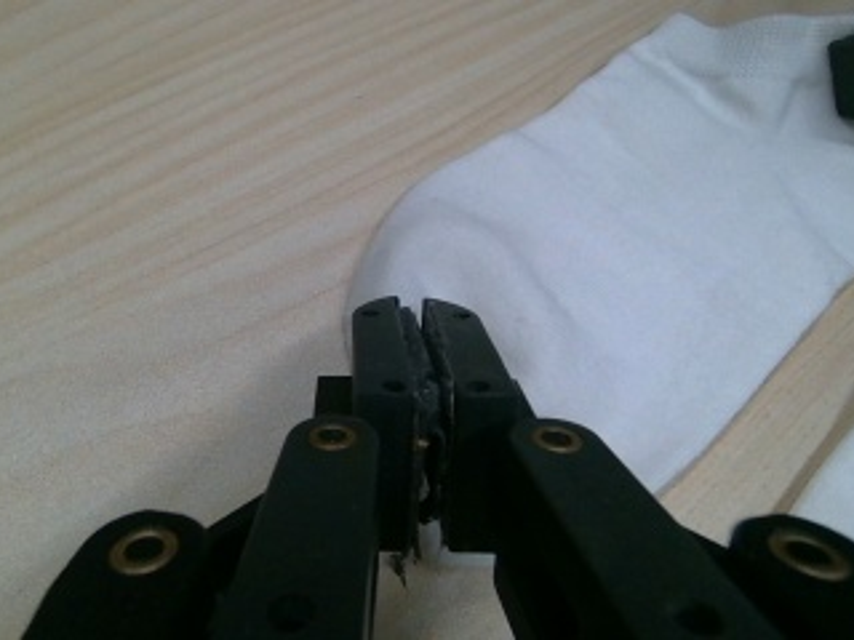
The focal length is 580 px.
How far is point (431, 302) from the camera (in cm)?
9.6
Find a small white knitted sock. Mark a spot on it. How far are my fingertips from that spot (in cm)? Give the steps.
Where the fingertips would meet: at (412, 358), depth: about 11.4 cm
Small white knitted sock: at (652, 233), depth: about 13.9 cm
Forward = object depth - fingertip depth = 13.9 - 11.4 = 2.5 cm
Right of the fingertips: about 6.0 cm
Down from the fingertips: about -2.9 cm
Straight-line distance = sqrt(forward^2 + right^2 + down^2) = sqrt(2.5^2 + 6.0^2 + (-2.9)^2) = 7.1 cm
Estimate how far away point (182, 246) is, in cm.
12.4
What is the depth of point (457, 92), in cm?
15.6
